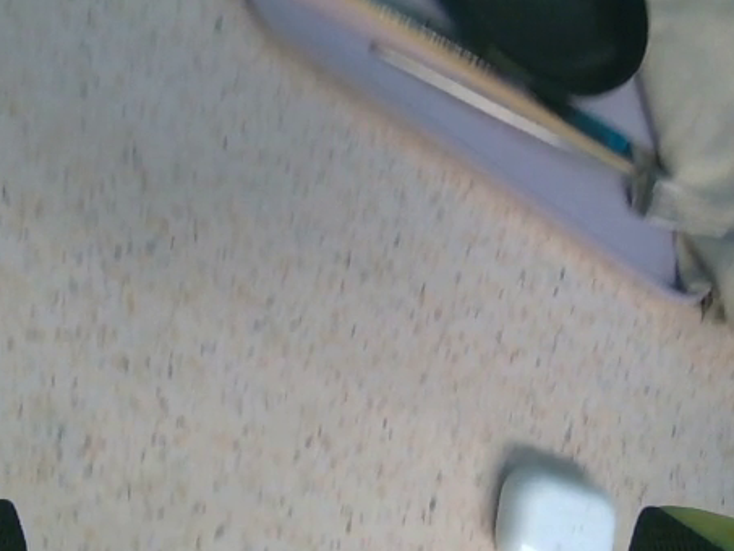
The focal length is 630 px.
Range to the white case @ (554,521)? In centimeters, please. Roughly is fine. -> The depth is 28 centimeters.
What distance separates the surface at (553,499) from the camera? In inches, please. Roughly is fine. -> I'd say 11 inches.
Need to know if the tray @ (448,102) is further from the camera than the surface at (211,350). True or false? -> true
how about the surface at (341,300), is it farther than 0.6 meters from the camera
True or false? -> false
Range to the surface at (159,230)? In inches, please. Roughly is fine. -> Depth: 10 inches.
